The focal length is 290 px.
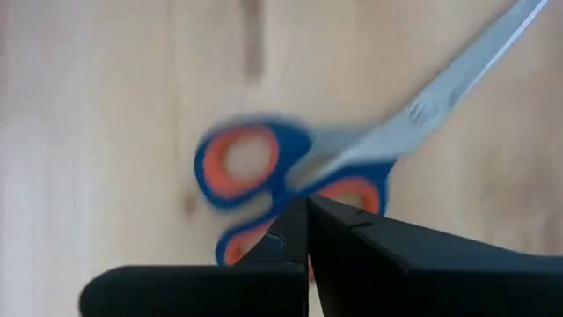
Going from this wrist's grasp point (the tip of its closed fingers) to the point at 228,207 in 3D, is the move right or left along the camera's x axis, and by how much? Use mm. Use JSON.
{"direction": "left", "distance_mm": 34}

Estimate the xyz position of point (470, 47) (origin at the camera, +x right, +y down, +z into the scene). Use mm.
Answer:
(82, -50, 123)

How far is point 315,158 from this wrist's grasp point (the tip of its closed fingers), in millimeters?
23

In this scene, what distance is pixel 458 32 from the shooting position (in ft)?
0.41

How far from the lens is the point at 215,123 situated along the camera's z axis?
0.12 meters

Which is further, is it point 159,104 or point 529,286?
point 159,104

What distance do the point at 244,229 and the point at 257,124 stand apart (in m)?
0.04

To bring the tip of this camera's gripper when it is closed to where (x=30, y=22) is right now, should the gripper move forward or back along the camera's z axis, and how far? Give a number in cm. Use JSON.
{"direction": "forward", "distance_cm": 2.1}

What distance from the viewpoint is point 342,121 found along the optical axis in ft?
0.40

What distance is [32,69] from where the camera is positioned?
0.13 m

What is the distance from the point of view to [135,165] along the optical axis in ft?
0.40

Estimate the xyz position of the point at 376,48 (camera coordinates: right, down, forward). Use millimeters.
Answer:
(40, -49, 125)

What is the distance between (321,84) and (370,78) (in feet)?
0.07

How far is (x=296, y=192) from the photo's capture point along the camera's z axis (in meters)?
0.12

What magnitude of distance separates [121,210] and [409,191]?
121mm

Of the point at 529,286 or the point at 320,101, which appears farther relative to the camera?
the point at 320,101

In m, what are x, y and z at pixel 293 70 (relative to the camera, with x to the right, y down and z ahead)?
(0.004, -0.040, 0.124)

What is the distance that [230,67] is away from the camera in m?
0.12

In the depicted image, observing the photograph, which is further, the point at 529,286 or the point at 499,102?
the point at 499,102

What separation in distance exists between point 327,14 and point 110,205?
126mm

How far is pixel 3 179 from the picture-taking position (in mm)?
121

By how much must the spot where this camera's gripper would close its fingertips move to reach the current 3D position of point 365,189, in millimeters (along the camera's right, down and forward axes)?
(24, -7, 10)

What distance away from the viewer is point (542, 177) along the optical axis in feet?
0.39

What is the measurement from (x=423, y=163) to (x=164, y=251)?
4.51 inches

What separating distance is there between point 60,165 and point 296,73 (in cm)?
11.0
